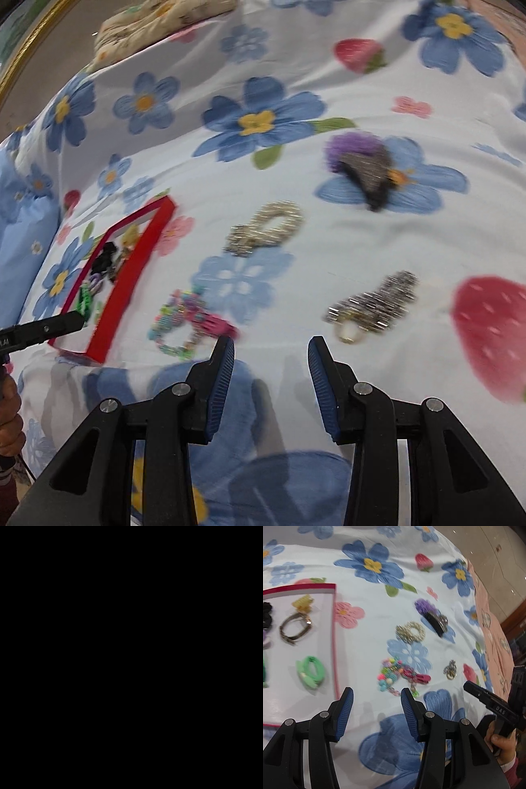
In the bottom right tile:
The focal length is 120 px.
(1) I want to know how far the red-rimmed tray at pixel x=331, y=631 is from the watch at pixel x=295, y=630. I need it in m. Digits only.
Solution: 0.071
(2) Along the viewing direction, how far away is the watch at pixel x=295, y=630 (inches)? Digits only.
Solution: 6.5
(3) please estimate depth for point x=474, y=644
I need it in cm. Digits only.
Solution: 54.2
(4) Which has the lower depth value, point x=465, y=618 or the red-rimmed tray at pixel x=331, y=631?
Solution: red-rimmed tray at pixel x=331, y=631
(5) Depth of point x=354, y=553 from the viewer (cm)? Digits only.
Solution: 33.0
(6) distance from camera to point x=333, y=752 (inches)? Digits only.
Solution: 3.6
